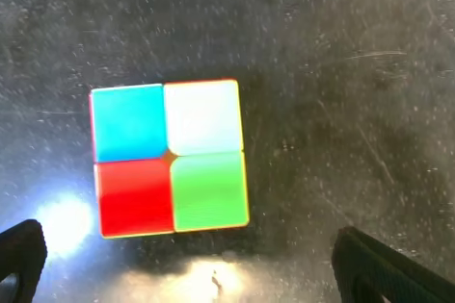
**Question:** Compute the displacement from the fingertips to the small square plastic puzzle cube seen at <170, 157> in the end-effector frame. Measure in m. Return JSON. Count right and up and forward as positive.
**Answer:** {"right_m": -0.007, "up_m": 0.016, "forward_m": 0.016}

